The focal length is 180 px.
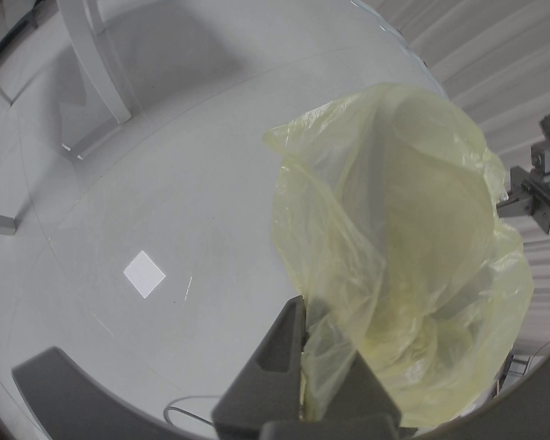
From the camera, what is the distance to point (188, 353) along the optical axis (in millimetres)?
241

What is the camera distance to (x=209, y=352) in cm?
25.0

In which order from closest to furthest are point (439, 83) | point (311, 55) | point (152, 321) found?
point (152, 321) → point (311, 55) → point (439, 83)

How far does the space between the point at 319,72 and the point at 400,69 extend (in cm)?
49.6

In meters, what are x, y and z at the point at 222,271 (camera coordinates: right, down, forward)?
(-0.080, 0.077, 0.271)

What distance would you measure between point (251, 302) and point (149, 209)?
0.21 metres

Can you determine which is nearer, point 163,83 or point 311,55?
point 163,83

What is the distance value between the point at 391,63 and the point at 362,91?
0.36m

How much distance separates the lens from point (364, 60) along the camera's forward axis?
1.417 feet

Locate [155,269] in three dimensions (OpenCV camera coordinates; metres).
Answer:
(-0.176, 0.074, 0.245)

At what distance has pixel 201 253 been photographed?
266mm

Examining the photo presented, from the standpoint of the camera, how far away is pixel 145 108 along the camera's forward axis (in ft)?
0.84

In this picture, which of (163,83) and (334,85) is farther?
(334,85)

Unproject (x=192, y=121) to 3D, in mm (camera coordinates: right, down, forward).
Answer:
(-146, -164, 277)

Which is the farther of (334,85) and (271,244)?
(334,85)

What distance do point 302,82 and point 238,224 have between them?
0.34 meters

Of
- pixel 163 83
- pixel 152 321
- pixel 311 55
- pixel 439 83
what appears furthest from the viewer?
pixel 439 83

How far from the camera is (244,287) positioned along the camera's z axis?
10.91 inches

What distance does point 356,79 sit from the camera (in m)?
0.40

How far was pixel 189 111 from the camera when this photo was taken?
0.28 metres

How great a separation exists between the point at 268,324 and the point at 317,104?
0.44 metres

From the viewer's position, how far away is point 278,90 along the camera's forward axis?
0.33 meters

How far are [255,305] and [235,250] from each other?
0.09 m
